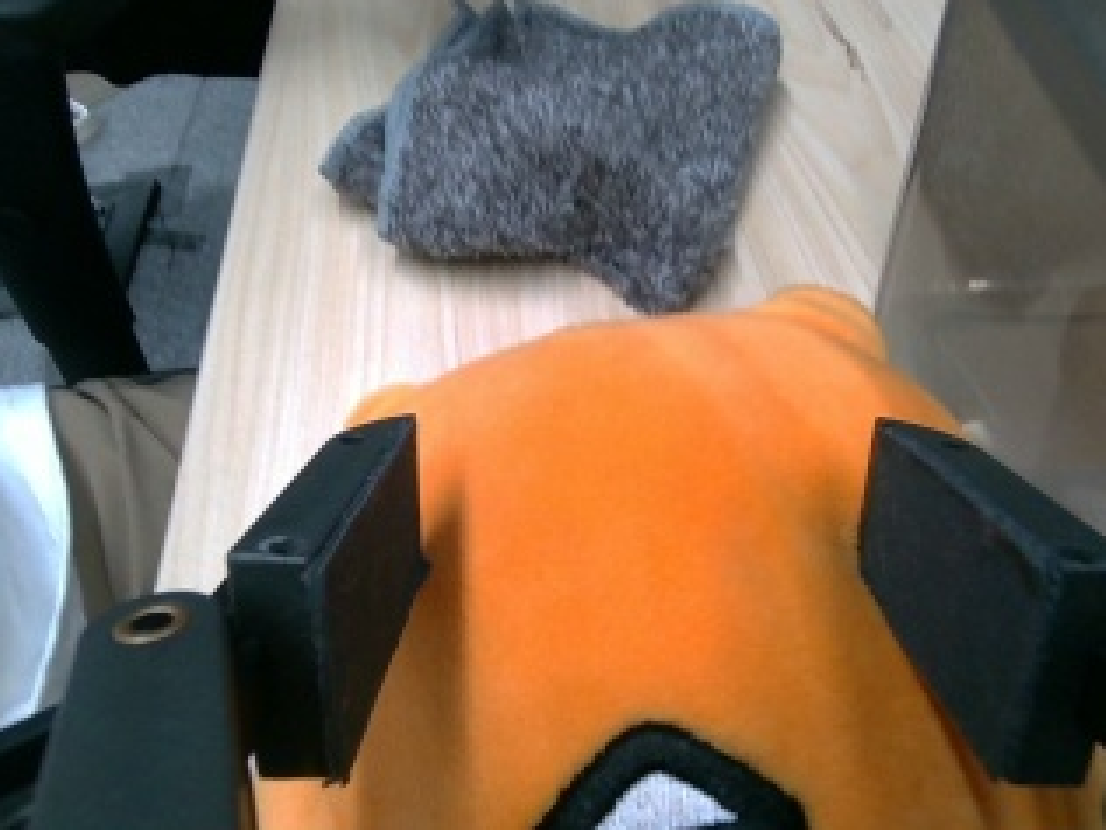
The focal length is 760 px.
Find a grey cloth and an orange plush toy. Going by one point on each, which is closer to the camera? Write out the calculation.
Grey cloth: pixel (558, 141), depth ≈ 23.8 cm
Orange plush toy: pixel (652, 681), depth ≈ 8.8 cm
Compare the depths: 8.8 < 23.8
Closer: orange plush toy
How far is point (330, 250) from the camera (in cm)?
27.8
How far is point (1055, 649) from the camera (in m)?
0.066
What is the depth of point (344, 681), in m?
0.071
